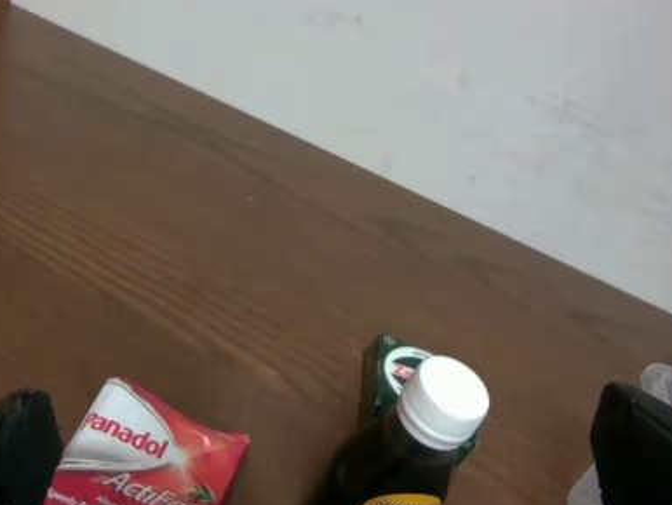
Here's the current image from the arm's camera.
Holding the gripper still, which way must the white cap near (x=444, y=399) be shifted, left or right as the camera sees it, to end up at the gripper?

left

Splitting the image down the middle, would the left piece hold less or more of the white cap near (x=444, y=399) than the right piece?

less

